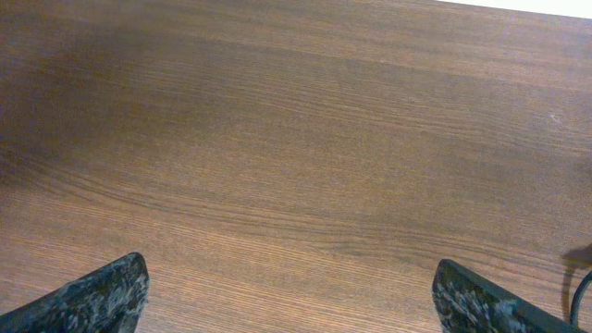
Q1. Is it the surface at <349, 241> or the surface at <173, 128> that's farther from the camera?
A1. The surface at <173, 128>

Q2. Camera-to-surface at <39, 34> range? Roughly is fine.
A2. 18 inches

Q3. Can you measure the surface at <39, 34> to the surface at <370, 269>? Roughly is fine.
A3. 23 inches

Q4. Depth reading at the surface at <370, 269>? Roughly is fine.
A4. 13 inches

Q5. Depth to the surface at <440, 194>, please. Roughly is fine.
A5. 14 inches

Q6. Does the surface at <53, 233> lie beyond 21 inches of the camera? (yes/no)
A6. No

